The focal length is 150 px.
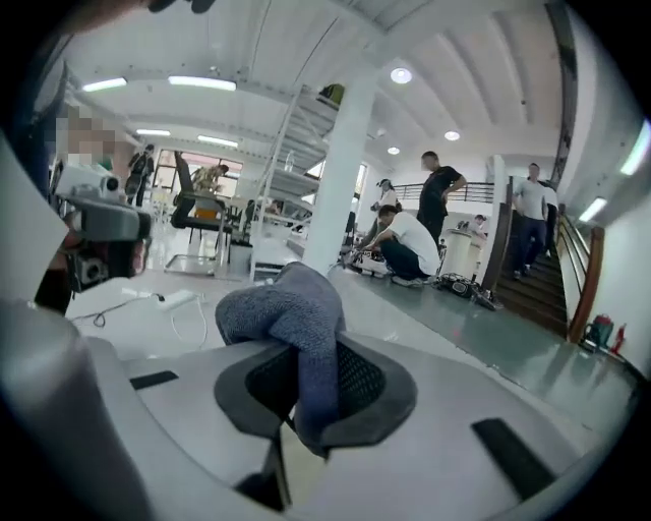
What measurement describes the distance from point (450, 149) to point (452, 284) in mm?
7042

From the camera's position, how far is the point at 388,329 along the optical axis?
0.737 meters

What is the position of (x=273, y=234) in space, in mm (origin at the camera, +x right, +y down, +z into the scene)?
(-841, -367, 2429)

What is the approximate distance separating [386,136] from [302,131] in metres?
6.769

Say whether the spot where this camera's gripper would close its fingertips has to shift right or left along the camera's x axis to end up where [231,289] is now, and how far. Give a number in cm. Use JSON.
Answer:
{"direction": "left", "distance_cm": 69.4}

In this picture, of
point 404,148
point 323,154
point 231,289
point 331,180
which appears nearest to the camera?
point 231,289

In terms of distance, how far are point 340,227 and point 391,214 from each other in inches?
20.88

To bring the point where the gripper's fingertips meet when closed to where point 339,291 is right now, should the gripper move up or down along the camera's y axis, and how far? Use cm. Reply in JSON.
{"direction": "down", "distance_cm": 21.7}

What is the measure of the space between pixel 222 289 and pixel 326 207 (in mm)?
1052

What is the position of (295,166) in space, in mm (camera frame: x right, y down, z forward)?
(-437, -1363, 2099)

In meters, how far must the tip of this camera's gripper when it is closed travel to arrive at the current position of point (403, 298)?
0.961

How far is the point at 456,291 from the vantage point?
4.510 feet

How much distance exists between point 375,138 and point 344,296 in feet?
24.280

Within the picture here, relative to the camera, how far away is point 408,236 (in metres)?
1.181

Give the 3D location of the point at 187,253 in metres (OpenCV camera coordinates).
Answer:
(-1.628, -0.036, 1.474)

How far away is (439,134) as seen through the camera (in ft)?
14.717

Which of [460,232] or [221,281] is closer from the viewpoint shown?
[221,281]

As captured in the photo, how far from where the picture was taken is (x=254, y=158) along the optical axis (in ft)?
16.545

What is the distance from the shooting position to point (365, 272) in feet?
4.179

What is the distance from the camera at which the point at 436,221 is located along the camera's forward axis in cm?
152.1

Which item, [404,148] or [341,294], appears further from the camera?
[404,148]

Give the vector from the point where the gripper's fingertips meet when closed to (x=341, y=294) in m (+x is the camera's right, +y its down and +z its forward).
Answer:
(0.134, 0.233, 1.036)

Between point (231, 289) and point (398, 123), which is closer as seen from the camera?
point (231, 289)

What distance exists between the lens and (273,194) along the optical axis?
209.2 centimetres

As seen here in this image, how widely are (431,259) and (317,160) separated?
5.621 feet

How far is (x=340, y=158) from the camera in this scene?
1.198 meters

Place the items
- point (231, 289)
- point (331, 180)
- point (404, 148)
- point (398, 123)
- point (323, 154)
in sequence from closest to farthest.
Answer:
point (231, 289)
point (331, 180)
point (323, 154)
point (398, 123)
point (404, 148)
